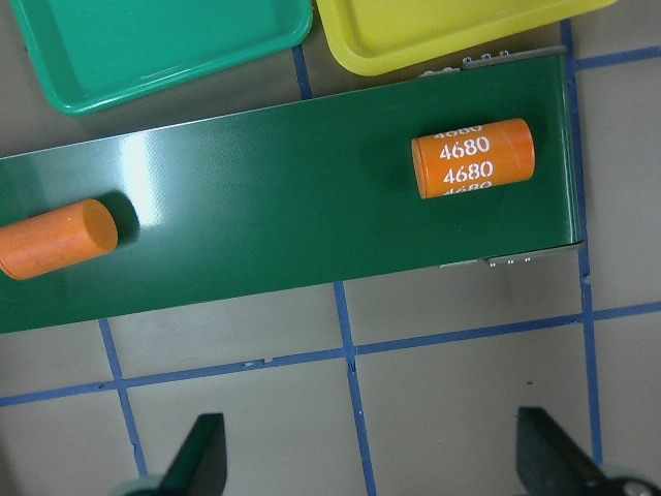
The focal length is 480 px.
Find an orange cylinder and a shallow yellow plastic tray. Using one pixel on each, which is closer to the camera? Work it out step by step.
Orange cylinder: at (65, 237), depth: about 37.6 cm
Shallow yellow plastic tray: at (377, 36), depth: about 42.9 cm
Depths: 37.6 < 42.9
Answer: orange cylinder
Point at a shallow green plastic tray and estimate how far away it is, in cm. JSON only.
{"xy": [101, 54], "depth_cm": 44.2}
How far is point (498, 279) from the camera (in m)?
0.468
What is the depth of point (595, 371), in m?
0.484
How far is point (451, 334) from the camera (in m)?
0.481
